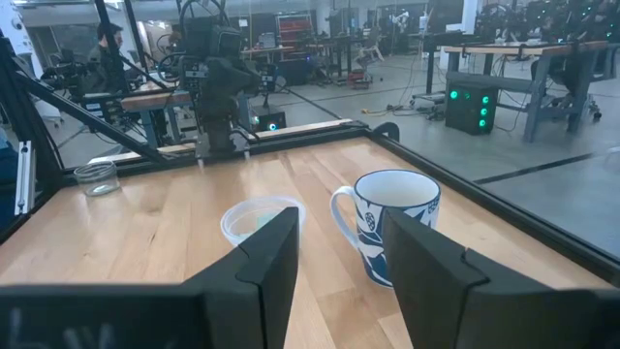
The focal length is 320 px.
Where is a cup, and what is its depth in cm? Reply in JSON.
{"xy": [401, 189], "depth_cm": 35.4}
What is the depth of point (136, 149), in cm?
70.6
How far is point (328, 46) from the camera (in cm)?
486.0
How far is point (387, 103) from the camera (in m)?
4.179
